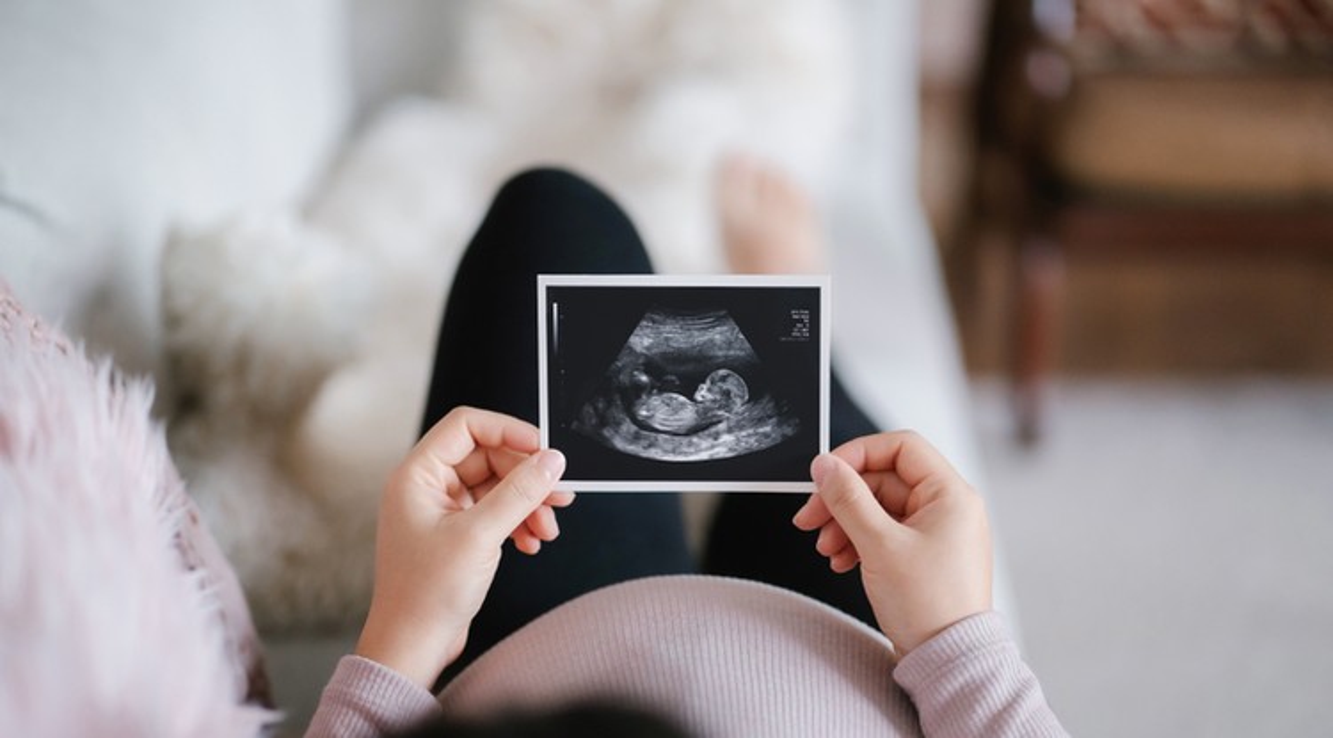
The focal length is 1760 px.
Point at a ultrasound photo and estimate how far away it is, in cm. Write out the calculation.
Position in the image: (685, 379)
Opposite edges: (542, 372), (827, 390)
Apparent size = √((827 - 542)² + (390 - 372)²) = 286 px
Actual size ≈ 14.5 cm
Distance = focal length · actual size / apparent size = 1760 · 14.5 / 286 = 89.2 cm
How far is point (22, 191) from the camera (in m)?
1.075
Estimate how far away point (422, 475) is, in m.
0.854
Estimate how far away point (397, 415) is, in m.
1.222
